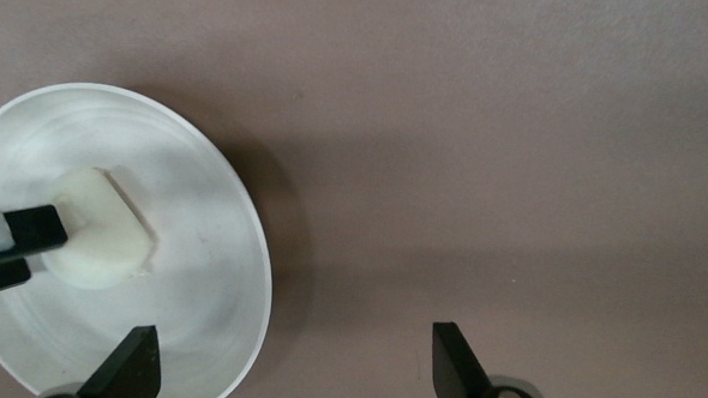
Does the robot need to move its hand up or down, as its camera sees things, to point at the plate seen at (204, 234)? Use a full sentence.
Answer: To line up on the plate, the camera view shows the gripper should go up.
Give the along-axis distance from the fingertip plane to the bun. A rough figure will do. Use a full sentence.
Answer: Only counting the approach direction, the bun is forward of the fingertip plane by 104mm.
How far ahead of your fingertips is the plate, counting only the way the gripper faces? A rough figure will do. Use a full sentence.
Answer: Moving straight along its axis, the tool tip reaches the level of the plate after 93mm.
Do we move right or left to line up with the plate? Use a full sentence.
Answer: From the hand's current position, the plate is to the left.
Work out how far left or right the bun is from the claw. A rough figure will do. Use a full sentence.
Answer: The left/right gap between the gripper fingers and the bun measures 117mm left.
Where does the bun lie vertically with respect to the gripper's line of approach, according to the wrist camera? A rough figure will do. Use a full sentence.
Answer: Seen from the wrist camera, the bun sits off the gripper axis vertically, at 7mm up.
